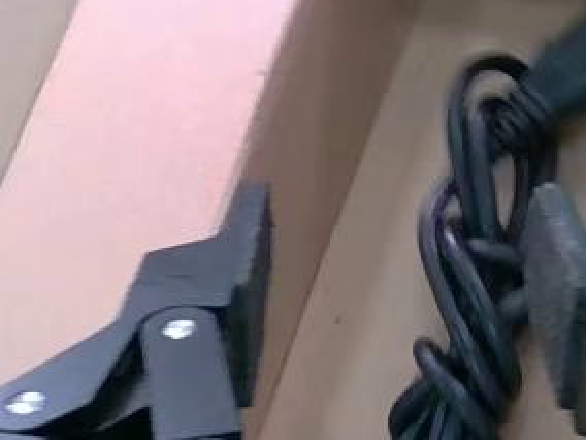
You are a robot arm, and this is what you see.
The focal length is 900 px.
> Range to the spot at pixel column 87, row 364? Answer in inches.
Approximately 4.4 in
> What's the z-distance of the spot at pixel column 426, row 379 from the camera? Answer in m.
Approximately 0.248 m
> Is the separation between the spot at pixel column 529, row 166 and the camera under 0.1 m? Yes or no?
No
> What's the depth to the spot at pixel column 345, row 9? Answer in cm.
Approximately 27.7 cm
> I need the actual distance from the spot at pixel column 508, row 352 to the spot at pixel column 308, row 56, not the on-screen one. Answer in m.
Approximately 0.106 m
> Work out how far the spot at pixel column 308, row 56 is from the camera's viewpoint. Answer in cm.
Approximately 27.3 cm
